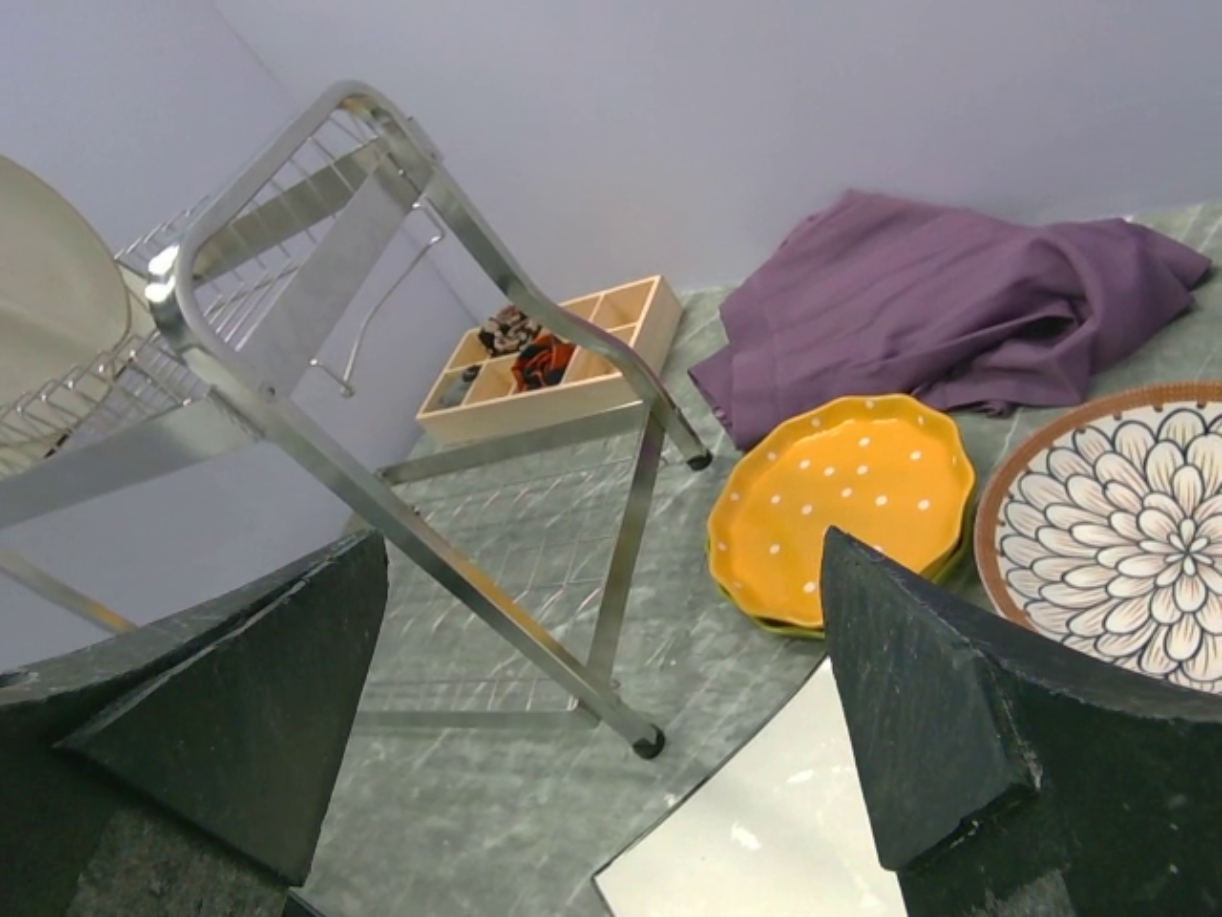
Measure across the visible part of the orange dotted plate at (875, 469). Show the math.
Physical size ≈ 19.3 cm
Edge pixels: (711, 569), (962, 446)
Apparent size = sqrt((962 - 711)^2 + (569 - 446)^2) = 280 px
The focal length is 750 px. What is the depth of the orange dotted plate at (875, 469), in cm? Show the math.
Depth = focal length * physical size / apparent size = 750 * 19.3 / 280 = 51.7 cm
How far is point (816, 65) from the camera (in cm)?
63.2
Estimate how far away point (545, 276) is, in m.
0.99
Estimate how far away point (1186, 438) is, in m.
0.44
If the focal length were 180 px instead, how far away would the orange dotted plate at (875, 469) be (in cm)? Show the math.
Depth = focal length * physical size / apparent size = 180 * 19.3 / 280 = 12.4 cm
